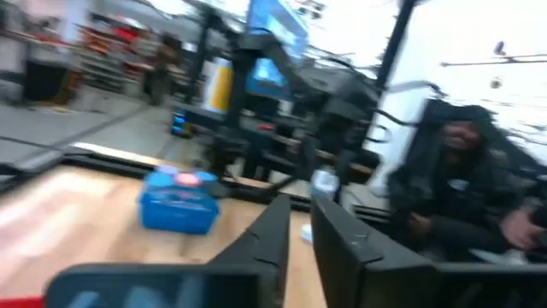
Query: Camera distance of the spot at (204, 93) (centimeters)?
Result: Approx. 117.1 centimeters.
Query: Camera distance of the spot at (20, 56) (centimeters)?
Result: Approx. 364.8 centimeters.
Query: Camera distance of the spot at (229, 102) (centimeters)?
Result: Approx. 69.9 centimeters.
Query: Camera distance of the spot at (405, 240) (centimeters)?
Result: Approx. 88.5 centimeters.
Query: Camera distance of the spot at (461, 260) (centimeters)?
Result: Approx. 83.8 centimeters.
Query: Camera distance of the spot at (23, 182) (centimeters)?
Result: Approx. 52.6 centimeters.
